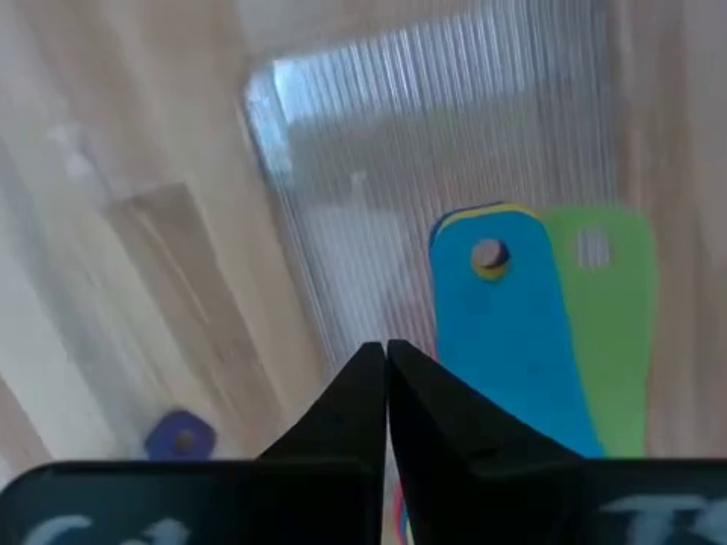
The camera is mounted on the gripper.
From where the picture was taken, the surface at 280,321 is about 21.0cm away.
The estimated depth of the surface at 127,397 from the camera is 23.3cm.
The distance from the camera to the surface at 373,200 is 18.7cm.
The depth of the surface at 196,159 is 18.7cm.
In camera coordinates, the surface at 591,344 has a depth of 19.3cm.
